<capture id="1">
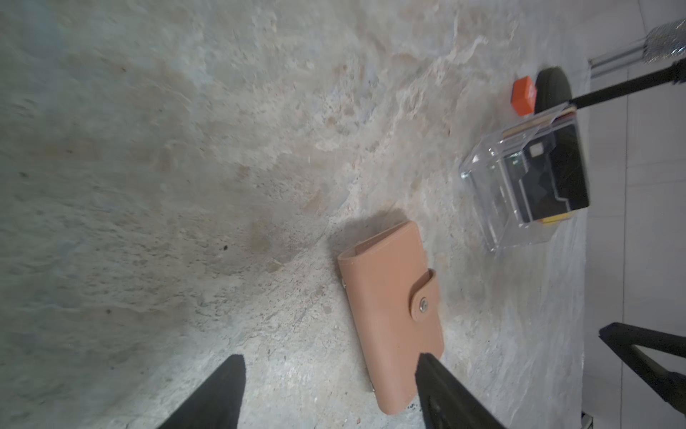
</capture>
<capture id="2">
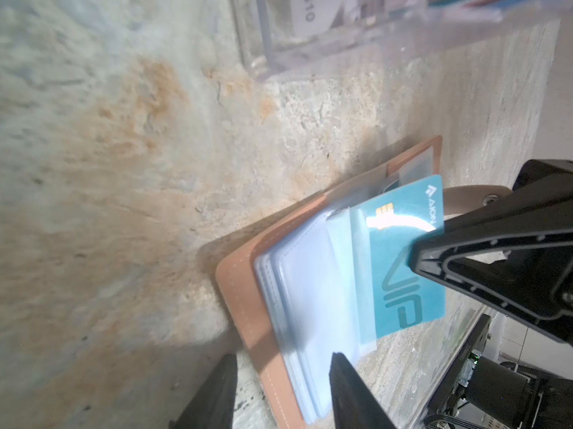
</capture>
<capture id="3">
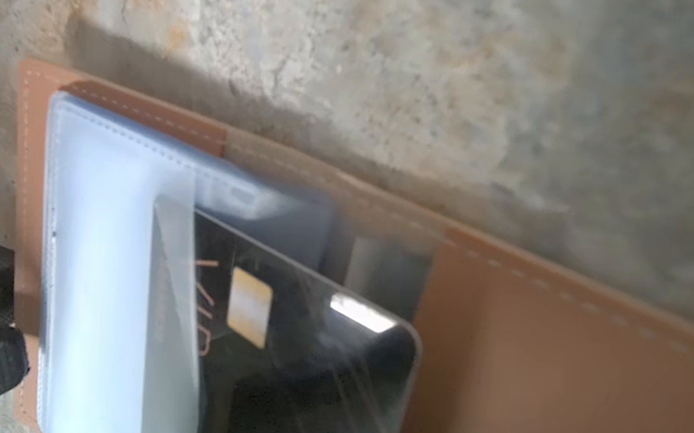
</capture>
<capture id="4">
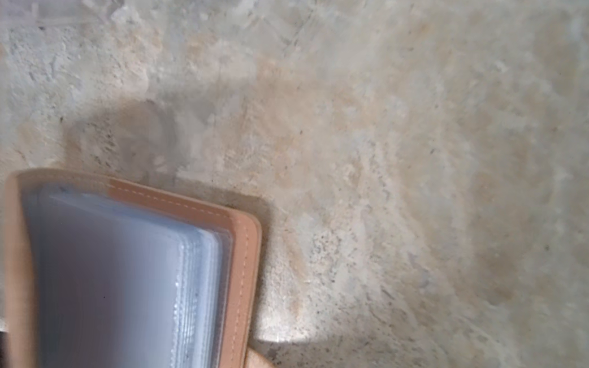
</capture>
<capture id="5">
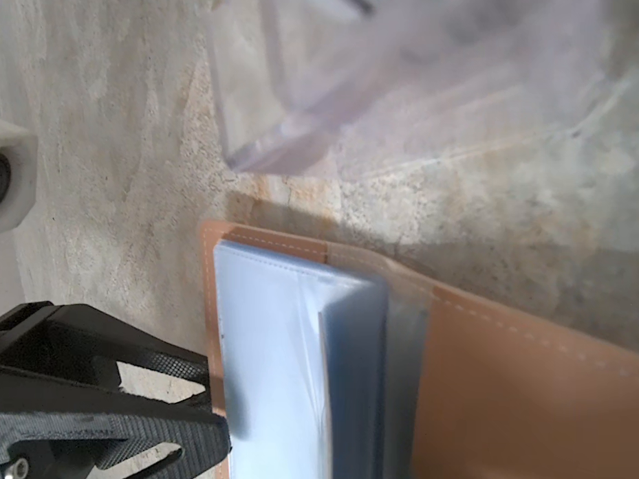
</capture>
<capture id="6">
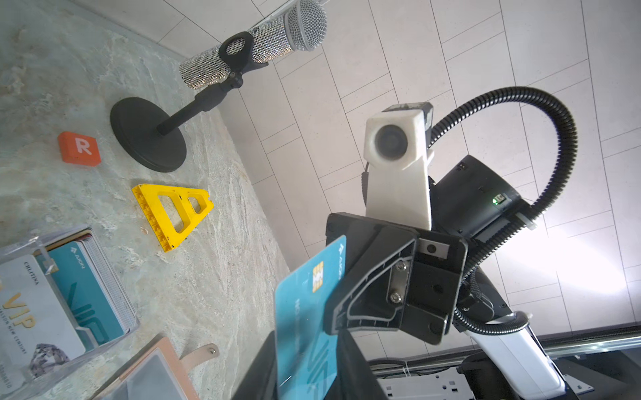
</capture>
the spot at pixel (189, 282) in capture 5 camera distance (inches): 8
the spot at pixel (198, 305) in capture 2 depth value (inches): 3
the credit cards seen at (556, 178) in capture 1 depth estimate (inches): 9
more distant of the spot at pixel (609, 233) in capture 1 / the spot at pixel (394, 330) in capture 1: spot at pixel (609, 233) in capture 1
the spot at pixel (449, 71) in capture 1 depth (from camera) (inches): 9
